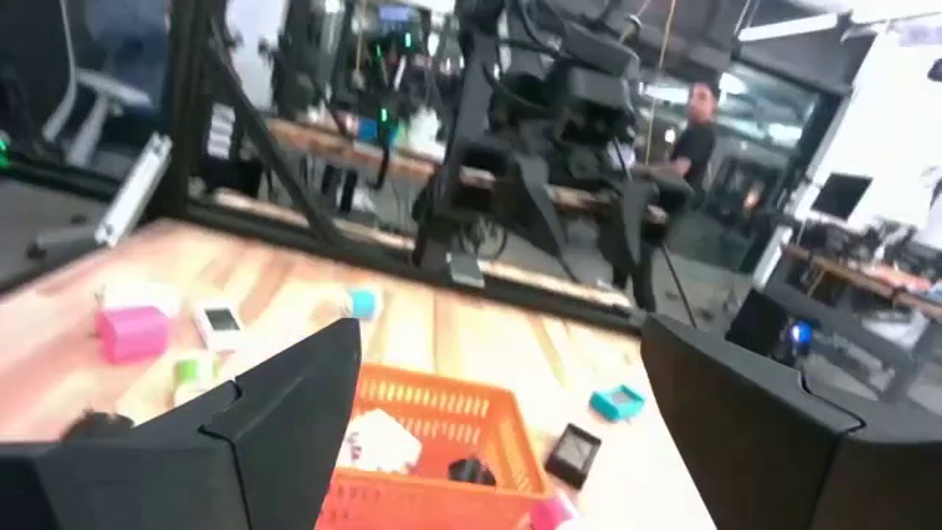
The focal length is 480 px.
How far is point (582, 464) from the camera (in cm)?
40.9
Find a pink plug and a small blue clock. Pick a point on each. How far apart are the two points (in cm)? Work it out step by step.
Pink plug: at (133, 329), depth: about 36.5 cm
Small blue clock: at (615, 404), depth: about 51.5 cm
Difference across the image: about 42.8 cm
Depth difference = 51.5 - 36.5 = 15.0 cm
Total distance = sqrt(difference across the image^2 + depth difference^2) = sqrt(42.8^2 + 15.0^2) = 45.4 cm
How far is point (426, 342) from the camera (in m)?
0.543
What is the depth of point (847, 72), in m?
4.201
